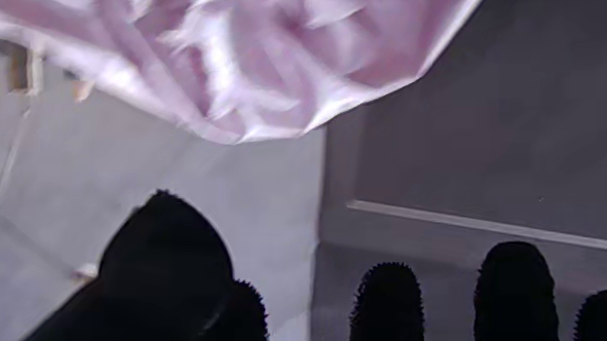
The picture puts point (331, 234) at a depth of 59.4 cm.
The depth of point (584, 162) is 42.8 cm.
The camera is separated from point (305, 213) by 61.5 cm.
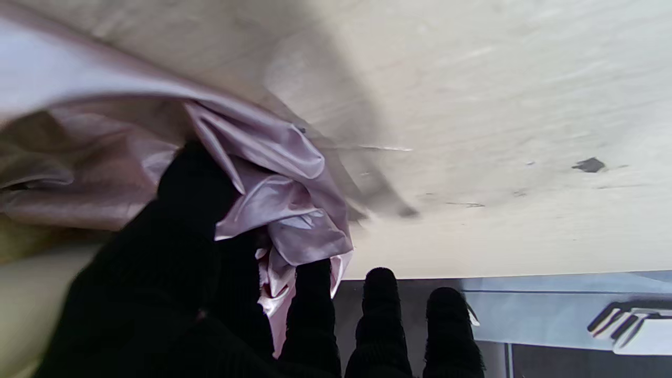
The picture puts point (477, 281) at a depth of 37.3 cm.
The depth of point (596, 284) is 31.8 cm.
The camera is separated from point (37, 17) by 6.9 cm.
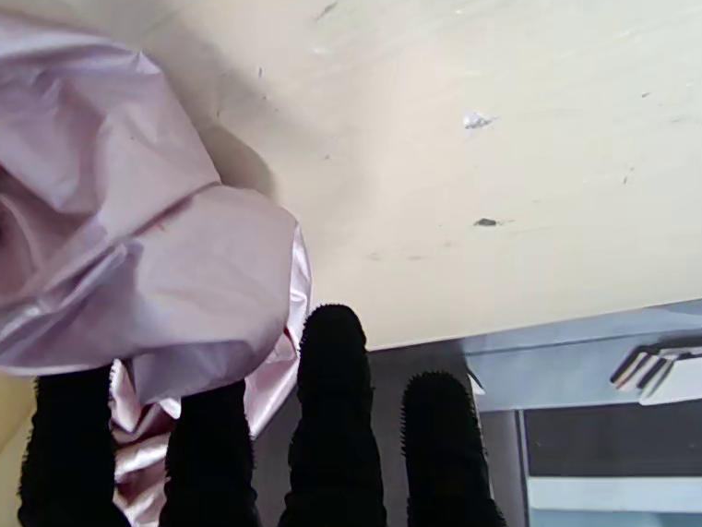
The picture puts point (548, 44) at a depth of 17.7 cm.
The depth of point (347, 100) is 18.6 cm.
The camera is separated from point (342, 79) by 17.5 cm.
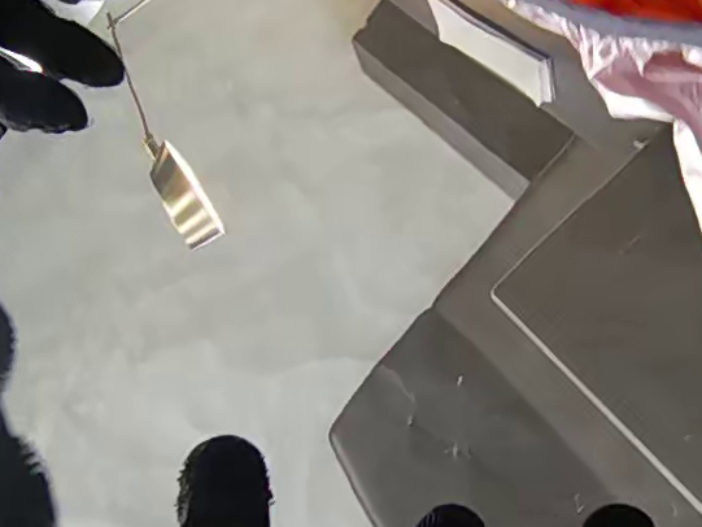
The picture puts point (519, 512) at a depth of 54.2 cm.
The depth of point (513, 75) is 67.9 cm.
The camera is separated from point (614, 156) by 59.5 cm.
